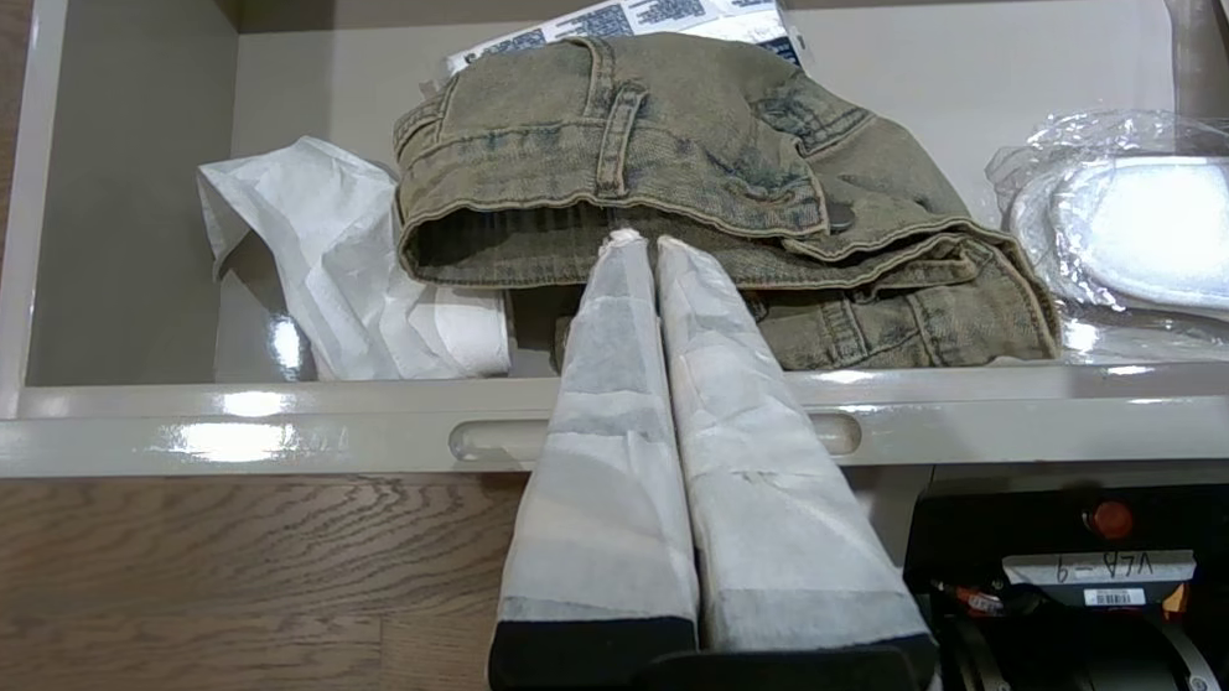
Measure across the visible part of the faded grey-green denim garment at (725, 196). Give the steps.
Real size ≈ 27.7 cm
Edges: (401, 119), (1028, 268)
Size in the image = √((1028 - 401)² + (268 - 119)²) = 644 px
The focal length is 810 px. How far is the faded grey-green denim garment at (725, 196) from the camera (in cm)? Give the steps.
Distance = focal length × real size / size in the image = 810 × 27.7 / 644 = 34.8 cm
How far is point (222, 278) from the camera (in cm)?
48.6
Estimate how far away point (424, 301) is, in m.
0.40
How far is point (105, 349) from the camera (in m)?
0.38
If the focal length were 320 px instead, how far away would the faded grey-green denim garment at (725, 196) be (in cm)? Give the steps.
Distance = focal length × real size / size in the image = 320 × 27.7 / 644 = 13.8 cm
